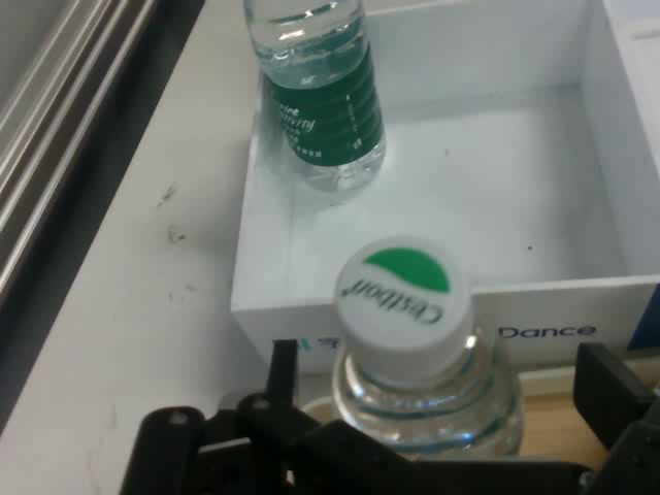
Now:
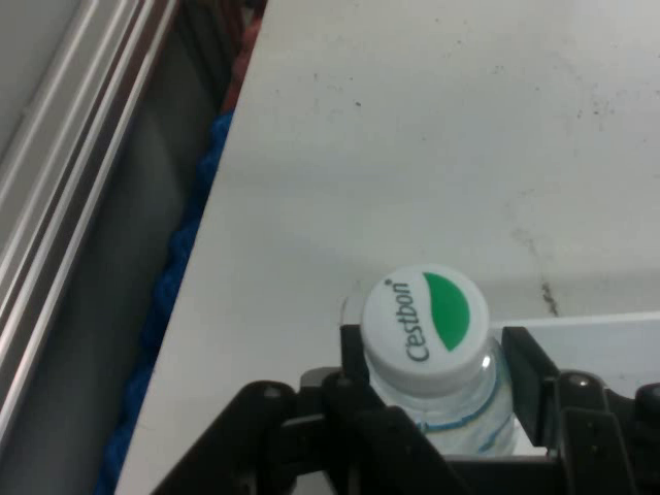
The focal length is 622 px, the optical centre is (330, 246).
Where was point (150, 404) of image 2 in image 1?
[142, 145]
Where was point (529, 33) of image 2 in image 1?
out of view
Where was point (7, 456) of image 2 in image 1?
[43, 257]
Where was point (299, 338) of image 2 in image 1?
[255, 99]
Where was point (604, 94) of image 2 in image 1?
out of view
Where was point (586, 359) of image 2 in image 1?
[451, 65]
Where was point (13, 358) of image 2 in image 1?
[49, 166]
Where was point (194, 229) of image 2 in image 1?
hidden
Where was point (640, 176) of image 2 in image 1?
out of view
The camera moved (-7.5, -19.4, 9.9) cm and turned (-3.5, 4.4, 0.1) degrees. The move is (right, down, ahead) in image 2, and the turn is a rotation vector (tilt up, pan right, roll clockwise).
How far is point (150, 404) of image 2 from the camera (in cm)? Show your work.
In image 1: (142, 145)
Lens distortion: small
With the camera's turn undone = (142, 145) rotated by (3.5, -4.4, -0.1) degrees = (86, 103)
Parallax in y = 103 - 404 = -301 px
Pixels from centre = 103 - 246 = -143 px
Depth = (focal length × move down - pixels from centre × move ahead) / parallax = (622 × (-19.4) - (-143) × 9.9) / (-301) = (-12066.8 - (-1415.7)) / (-301) = -10651.1 / (-301) = 35.4 cm
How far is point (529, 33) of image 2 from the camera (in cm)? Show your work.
In image 1: out of view, so can't triangulate
Depth ≈ 45.1 cm
